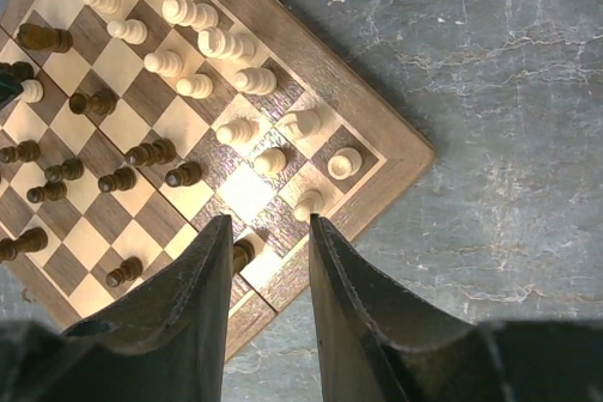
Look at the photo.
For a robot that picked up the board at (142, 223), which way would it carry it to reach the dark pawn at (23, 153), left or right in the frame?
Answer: left
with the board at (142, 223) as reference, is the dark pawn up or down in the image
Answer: up
